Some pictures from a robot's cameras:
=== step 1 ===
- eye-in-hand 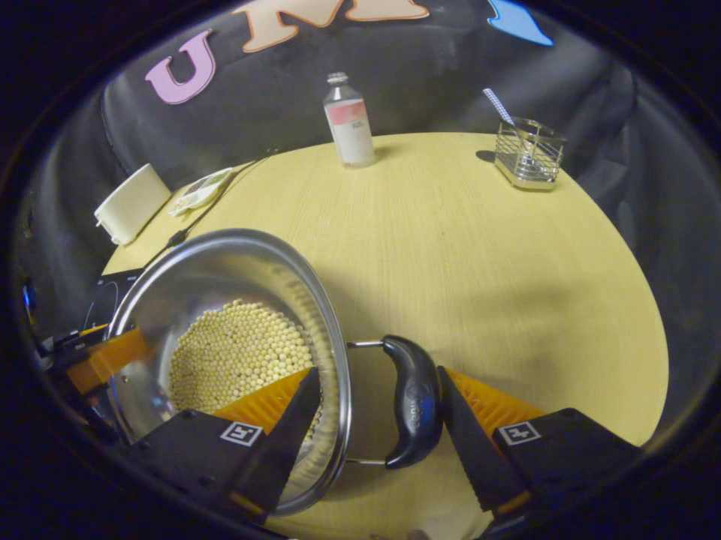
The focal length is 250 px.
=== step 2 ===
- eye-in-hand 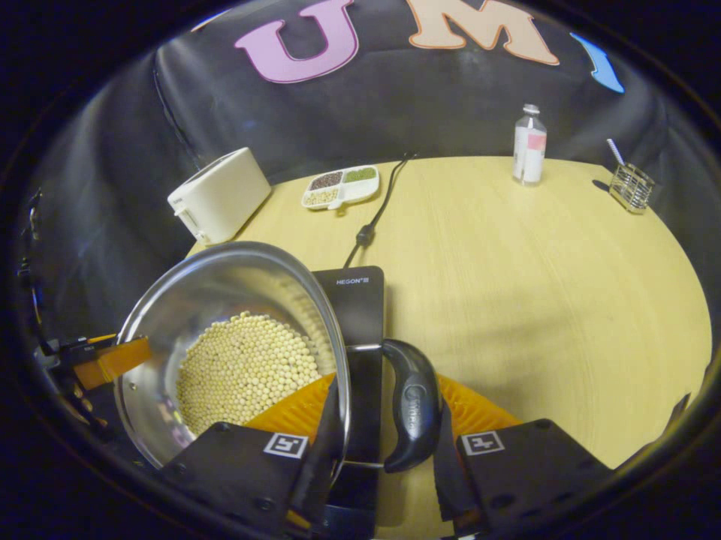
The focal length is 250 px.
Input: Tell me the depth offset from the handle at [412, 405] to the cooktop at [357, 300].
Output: 12.6 centimeters
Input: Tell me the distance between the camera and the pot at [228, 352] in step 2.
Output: 20.1 centimeters
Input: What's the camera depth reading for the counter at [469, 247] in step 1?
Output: 22.5 centimeters
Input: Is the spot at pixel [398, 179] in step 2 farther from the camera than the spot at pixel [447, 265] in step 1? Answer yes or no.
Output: Yes
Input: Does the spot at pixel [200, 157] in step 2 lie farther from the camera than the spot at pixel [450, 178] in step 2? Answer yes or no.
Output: Yes
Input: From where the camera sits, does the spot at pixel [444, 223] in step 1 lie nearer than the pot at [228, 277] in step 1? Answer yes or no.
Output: No
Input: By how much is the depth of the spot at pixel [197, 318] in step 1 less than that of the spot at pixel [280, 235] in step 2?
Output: 19.5 centimeters
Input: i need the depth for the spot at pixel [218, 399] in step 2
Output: 16.7 centimeters
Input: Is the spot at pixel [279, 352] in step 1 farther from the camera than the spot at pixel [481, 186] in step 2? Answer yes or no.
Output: No
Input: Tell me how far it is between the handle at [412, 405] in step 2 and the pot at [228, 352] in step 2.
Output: 19.1 centimeters
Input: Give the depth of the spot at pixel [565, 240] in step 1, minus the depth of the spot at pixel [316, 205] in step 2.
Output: -22.4 centimeters
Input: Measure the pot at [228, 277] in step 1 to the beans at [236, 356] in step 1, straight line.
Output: 8.6 centimeters
